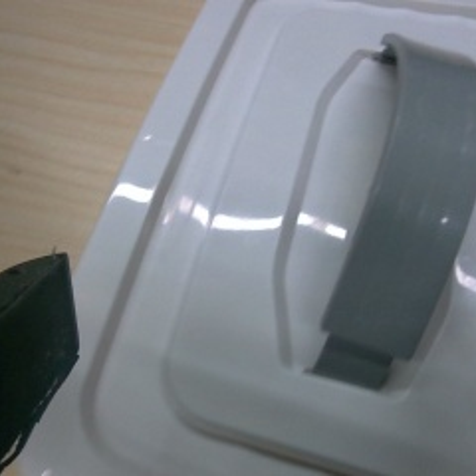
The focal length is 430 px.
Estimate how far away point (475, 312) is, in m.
0.133
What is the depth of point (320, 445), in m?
0.110
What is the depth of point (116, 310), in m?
0.140
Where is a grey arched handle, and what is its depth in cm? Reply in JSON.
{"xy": [423, 193], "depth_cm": 9.9}
